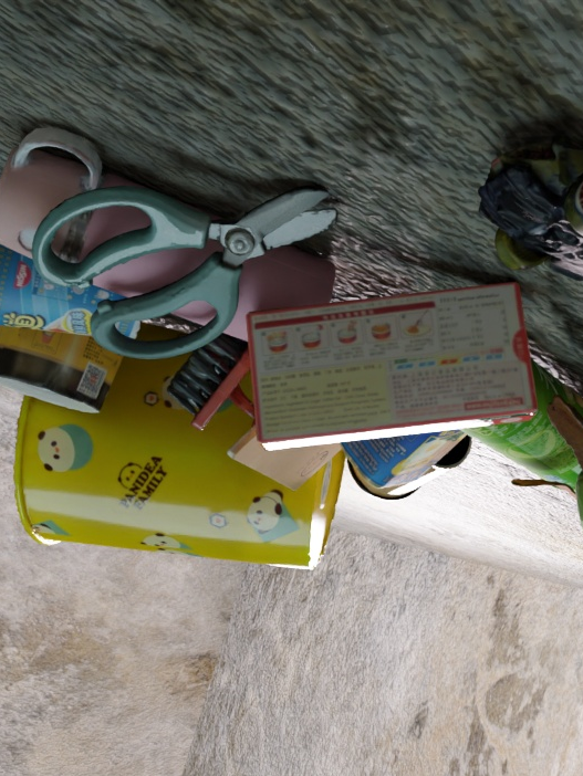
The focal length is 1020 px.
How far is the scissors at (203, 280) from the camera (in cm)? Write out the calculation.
Opposite edges: (40, 223), (329, 227)
True size across the view ≈ 16.0 cm
Apparent size = √((329 − 40)² + (227 − 223)²) = 289 px
Depth = focal length × true size / apparent size = 1020 × 16.0 / 289 = 56.5 cm
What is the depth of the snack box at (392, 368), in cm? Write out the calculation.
Opposite edges: (252, 384), (528, 349)
True size across the view ≈ 15.7 cm
Apparent size = √((528 − 252)² + (384 − 349)²) = 278 px
Depth = focal length × true size / apparent size = 1020 × 15.7 / 278 = 57.6 cm
